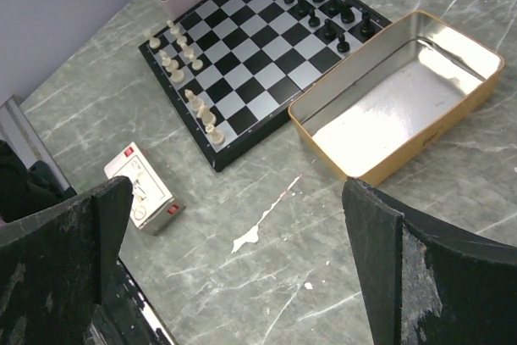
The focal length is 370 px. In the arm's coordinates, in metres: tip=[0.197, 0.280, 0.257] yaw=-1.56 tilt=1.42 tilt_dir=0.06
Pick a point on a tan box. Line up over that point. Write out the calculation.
Tan box: pixel (157, 205)
Where the gripper would land: (328, 286)
Gap right in the image ≈ -0.177 m
Gap up in the image ≈ 0.089 m
Image right, in the arm's axes = (cos(yaw), sin(yaw)) = (cos(-1.56), sin(-1.56)) = (0.011, -1.000)
Image up, in the arm's axes = (-sin(yaw), cos(yaw)) = (1.000, 0.011)
Move = gap right * image right + gap up * image up = -0.177 * (0.011, -1.000) + 0.089 * (1.000, 0.011) = (0.087, 0.178) m
New position = tip + move = (0.197, 0.280) + (0.087, 0.178) = (0.284, 0.458) m
Distance to move = sqrt(0.087^2 + 0.178^2) = 0.198 m
Lined up before the move (within 0.02 m)? 0.198 >= 0.02, so no
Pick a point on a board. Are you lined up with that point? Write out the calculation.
Board: pixel (266, 54)
Where the gripper would land: (328, 286)
Gap right in the image ≈ -0.048 m
Gap up in the image ≈ 0.290 m
Image right, in the arm's axes = (cos(yaw), sin(yaw)) = (cos(-1.56), sin(-1.56)) = (0.011, -1.000)
Image up, in the arm's axes = (-sin(yaw), cos(yaw)) = (1.000, 0.011)
Move = gap right * image right + gap up * image up = -0.048 * (0.011, -1.000) + 0.290 * (1.000, 0.011) = (0.289, 0.051) m
New position = tip + move = (0.197, 0.280) + (0.289, 0.051) = (0.486, 0.331) m
Distance to move = sqrt(0.289^2 + 0.051^2) = 0.293 m
Lined up (within 0.02 m)? 0.293 >= 0.02, so no
